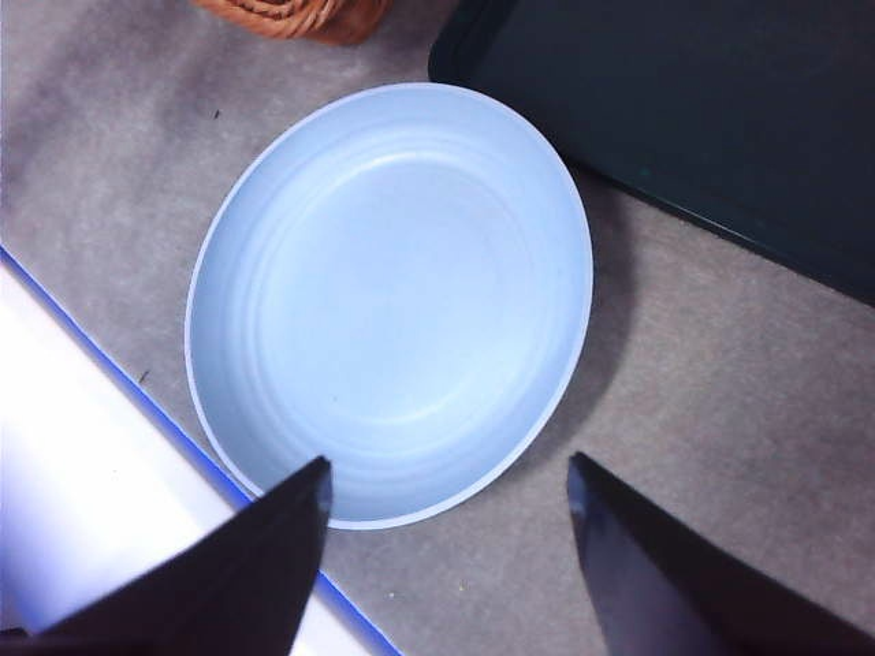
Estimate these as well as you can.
Getting the fingertips onto the black tray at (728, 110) requires moving 4.4 inches right, 2.5 inches up and 6.2 inches forward.
In the plane perpendicular to the gripper's axis, the tool must move to align with the basket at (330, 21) by 2.3 inches left and 4.0 inches up.
The distance separating the plate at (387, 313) from the fingertips is 6.9 inches.
Depth-wise, along the approach, the basket lies in front of the fingers by 9.1 inches.
